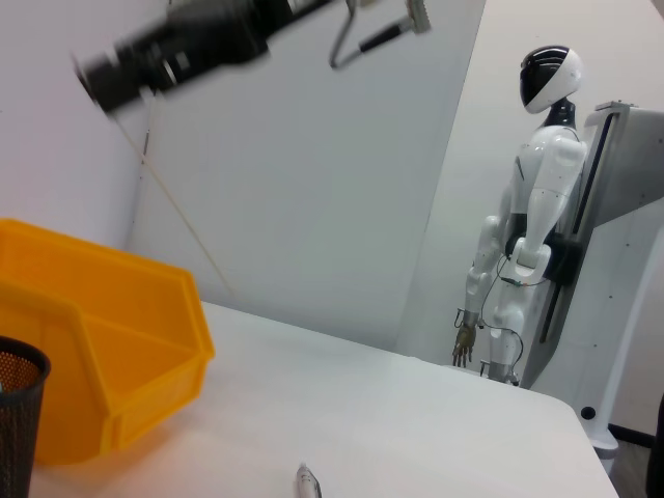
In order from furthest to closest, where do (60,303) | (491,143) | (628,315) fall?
(491,143) → (628,315) → (60,303)

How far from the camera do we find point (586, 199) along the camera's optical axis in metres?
1.943

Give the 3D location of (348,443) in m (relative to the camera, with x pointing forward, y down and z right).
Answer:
(0.545, 0.165, 0.020)

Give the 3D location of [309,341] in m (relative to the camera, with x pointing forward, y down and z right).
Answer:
(0.783, 0.112, -0.019)

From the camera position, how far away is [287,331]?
802 millimetres

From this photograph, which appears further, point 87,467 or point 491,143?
point 491,143

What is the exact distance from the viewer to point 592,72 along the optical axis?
2.419 metres

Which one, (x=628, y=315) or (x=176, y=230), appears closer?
(x=176, y=230)

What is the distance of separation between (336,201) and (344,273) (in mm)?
97

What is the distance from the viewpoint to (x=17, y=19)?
0.543 metres

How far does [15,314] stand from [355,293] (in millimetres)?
507

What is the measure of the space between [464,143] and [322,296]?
185.0cm

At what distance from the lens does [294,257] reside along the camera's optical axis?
2.814 ft

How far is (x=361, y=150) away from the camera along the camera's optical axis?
32.42 inches

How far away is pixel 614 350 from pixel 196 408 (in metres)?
1.703

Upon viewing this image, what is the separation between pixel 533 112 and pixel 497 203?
0.569 meters

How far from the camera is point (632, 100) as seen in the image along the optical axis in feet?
7.912

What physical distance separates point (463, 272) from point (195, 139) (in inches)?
74.99

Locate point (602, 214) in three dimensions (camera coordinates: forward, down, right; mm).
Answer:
(1900, -112, 825)

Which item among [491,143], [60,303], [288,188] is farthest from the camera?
[491,143]

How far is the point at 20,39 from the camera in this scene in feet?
1.820

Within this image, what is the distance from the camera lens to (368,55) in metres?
0.806

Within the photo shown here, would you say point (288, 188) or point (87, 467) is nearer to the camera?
point (87, 467)
